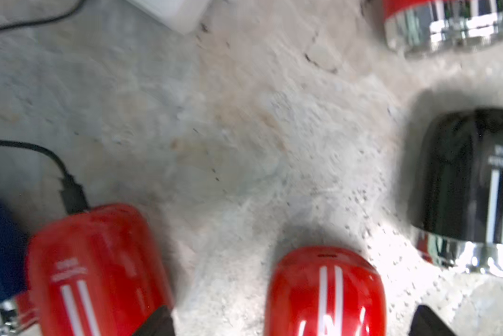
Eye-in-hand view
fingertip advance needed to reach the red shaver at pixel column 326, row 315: 2.6 centimeters
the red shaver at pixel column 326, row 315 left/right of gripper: right
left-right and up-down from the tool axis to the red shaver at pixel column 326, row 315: right: 1.5 centimeters; down: 3.5 centimeters
